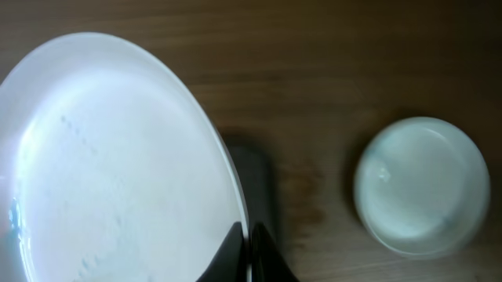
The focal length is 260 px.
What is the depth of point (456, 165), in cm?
35.9
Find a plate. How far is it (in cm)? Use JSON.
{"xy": [422, 181], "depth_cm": 35.5}
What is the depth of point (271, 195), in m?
0.342
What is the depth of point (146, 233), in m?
0.118
